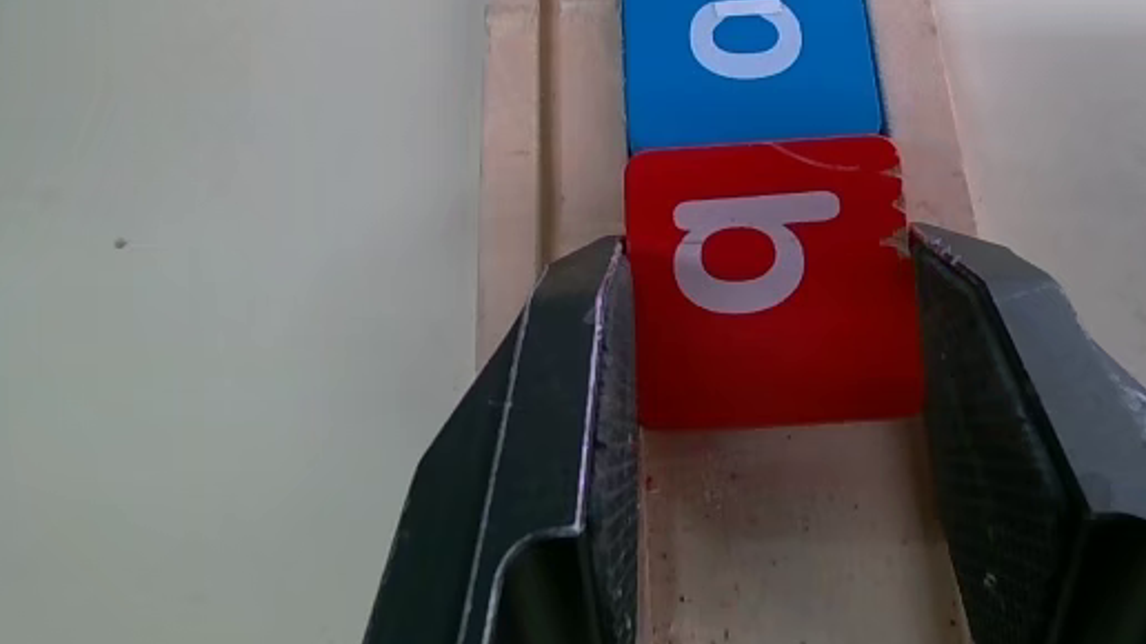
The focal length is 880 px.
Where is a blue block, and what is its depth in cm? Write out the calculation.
Position in the image: (742, 32)
Edges: (624, 48), (867, 31)
Size in pixels = sqrt((867 - 624)^2 + (48 - 31)^2) = 244 px
True size: about 3.1 cm
Distance = focal length * true size / size in pixels = 880 * 3.1 / 244 = 11.2 cm
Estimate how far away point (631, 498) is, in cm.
7.7
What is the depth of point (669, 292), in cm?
9.3
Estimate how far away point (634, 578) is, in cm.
7.4
